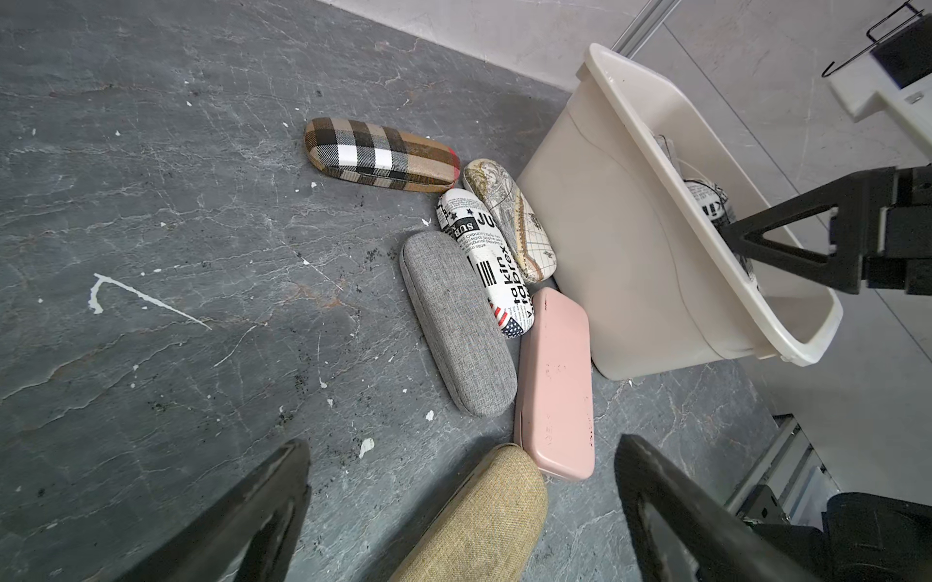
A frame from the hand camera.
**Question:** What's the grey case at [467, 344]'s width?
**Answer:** 6.0 cm

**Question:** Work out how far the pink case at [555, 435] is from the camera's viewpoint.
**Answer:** 27.2 cm

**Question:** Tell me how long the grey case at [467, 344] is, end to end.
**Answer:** 16.0 cm

